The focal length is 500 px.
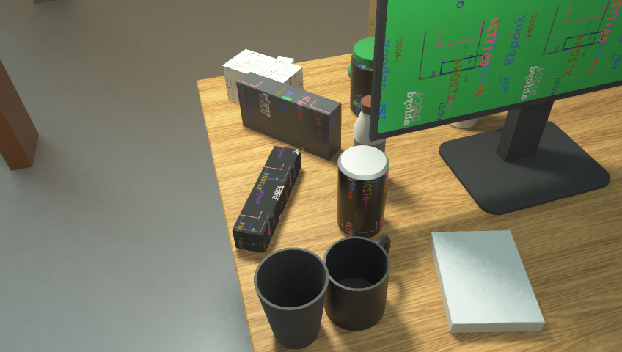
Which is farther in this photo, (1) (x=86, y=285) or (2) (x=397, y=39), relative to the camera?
(1) (x=86, y=285)

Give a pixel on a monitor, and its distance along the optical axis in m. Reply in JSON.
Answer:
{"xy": [495, 75], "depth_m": 0.653}

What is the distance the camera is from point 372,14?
257.0cm

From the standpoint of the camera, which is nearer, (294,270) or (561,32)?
(294,270)

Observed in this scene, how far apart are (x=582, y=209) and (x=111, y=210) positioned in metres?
1.626

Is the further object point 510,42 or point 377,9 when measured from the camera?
point 510,42

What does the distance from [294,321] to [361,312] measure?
87 millimetres

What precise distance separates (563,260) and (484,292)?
0.140m

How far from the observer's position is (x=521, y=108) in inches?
28.51

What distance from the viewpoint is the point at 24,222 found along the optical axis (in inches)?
73.02

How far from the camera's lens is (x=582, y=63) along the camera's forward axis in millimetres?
686

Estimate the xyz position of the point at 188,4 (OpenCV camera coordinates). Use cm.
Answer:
(-77.5, -108.1, 317.4)

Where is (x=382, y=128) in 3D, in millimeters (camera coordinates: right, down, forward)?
(93, -62, 656)

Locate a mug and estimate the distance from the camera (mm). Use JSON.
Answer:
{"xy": [358, 272], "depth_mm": 643}

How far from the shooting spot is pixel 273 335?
1.971 feet

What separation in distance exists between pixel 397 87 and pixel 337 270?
240mm

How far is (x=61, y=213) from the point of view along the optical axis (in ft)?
6.172

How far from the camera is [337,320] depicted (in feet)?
1.965

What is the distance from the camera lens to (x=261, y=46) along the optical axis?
2754 mm
